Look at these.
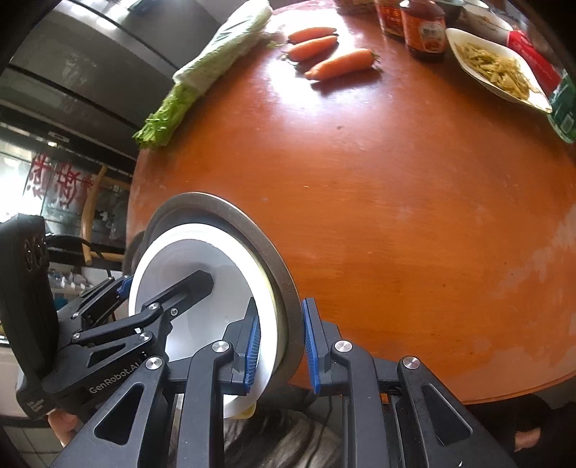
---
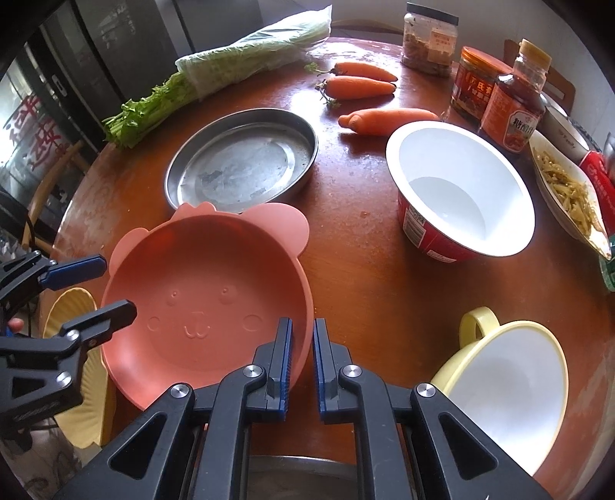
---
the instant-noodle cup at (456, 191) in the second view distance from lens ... 16 cm
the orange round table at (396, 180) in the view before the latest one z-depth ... 19 cm
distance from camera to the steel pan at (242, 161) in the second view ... 20 cm
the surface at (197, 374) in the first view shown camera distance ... 6 cm
